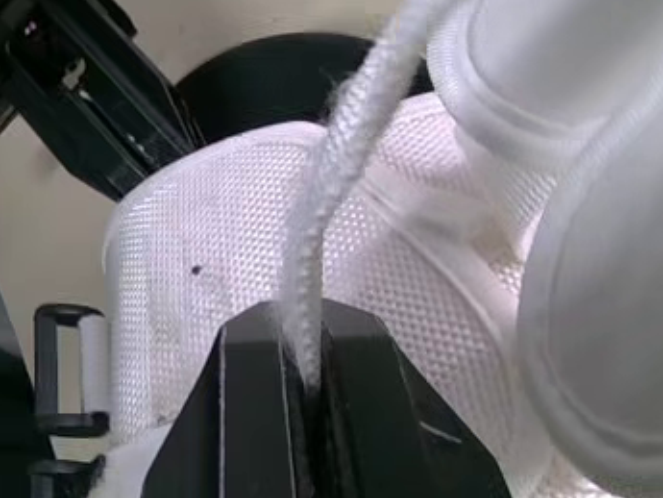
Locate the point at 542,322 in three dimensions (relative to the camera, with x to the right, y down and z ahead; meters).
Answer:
(0.027, 0.009, 0.099)

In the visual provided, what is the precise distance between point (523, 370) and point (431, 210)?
30 millimetres

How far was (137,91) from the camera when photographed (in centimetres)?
16.8

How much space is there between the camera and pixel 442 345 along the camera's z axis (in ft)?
0.352

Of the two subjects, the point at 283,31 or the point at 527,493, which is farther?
the point at 283,31

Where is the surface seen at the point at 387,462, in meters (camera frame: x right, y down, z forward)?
(0.005, 0.018, 0.065)

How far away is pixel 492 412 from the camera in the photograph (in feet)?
0.335

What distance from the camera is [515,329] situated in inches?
4.24

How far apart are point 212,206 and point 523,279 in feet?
0.187

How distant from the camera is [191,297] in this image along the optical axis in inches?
5.07

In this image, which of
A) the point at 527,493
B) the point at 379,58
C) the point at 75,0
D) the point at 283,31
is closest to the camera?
the point at 379,58

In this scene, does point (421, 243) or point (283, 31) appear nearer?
point (421, 243)

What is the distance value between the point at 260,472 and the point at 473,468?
0.019 meters

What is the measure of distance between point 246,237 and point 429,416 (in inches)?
2.54

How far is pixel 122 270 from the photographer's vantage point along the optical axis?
0.139 metres

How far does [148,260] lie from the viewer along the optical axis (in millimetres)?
136

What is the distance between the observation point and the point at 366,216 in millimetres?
117

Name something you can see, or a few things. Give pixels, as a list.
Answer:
- loose white strap (398, 89)
